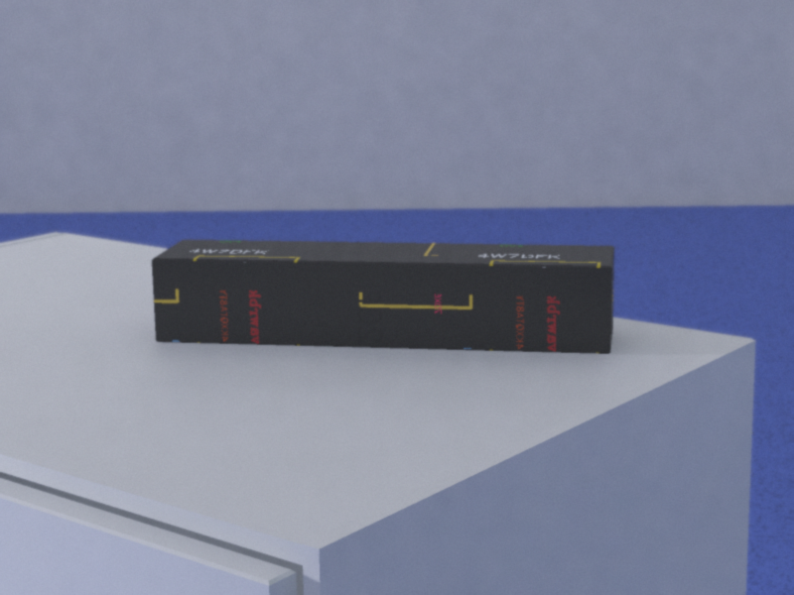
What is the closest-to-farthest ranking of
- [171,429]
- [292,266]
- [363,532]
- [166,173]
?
1. [363,532]
2. [171,429]
3. [292,266]
4. [166,173]

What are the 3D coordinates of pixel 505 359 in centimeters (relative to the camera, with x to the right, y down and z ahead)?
(4.7, 2.7, 65.1)

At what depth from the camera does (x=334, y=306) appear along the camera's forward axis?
26.41 inches

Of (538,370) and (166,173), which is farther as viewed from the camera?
(166,173)

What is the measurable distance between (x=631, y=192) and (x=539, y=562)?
12.813 feet

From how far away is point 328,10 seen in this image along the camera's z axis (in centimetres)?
429.5

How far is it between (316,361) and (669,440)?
0.503 ft

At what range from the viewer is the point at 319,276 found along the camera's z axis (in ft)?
2.195

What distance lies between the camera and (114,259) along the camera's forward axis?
0.878 m

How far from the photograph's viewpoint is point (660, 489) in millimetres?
618

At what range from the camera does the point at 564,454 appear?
0.553m

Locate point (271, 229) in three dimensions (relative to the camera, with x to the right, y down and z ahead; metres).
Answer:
(-0.342, -0.185, 4.127)

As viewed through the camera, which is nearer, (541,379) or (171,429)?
(171,429)

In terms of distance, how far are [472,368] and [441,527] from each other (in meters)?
0.150

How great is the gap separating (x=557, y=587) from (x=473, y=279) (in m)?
0.153

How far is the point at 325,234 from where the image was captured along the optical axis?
13.261ft

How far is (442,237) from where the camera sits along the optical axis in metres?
3.973

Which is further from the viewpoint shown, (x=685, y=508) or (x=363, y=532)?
(x=685, y=508)

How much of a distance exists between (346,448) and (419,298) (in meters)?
0.139

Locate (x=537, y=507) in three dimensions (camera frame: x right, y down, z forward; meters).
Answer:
(0.050, 0.075, 0.543)

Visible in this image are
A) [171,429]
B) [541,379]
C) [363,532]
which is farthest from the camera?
[541,379]

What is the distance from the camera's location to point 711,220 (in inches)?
163.35

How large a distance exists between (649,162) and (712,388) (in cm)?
378.8
